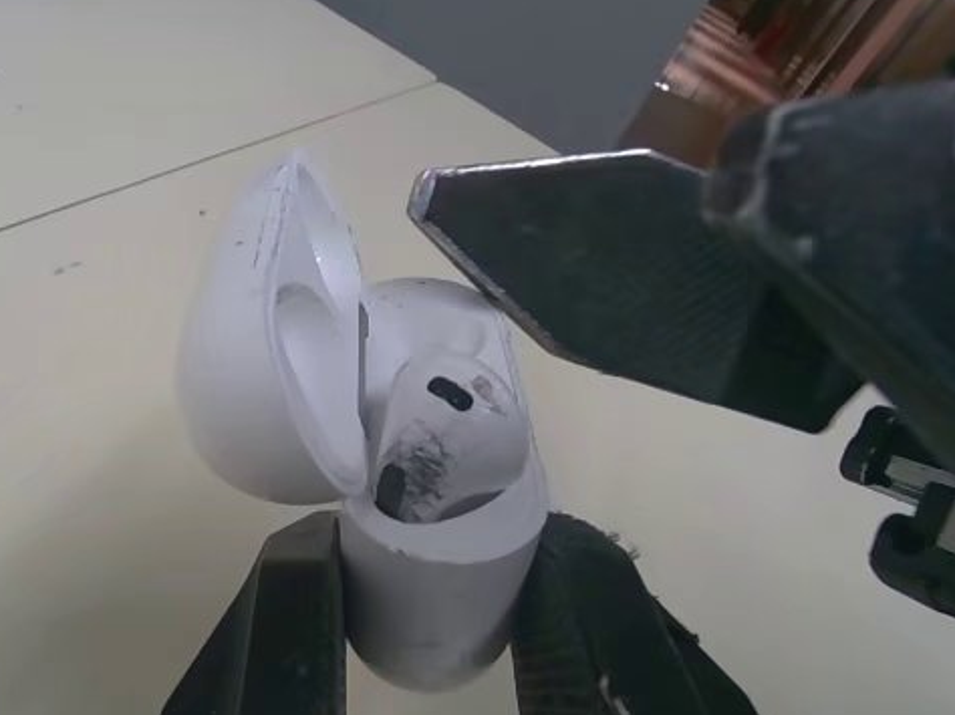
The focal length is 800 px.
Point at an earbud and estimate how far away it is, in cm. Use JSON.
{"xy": [456, 434], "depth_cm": 7.4}
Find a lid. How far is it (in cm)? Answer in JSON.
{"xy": [273, 347], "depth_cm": 6.5}
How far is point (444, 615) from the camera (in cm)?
7.6
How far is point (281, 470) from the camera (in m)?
0.071
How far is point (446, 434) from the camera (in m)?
0.074
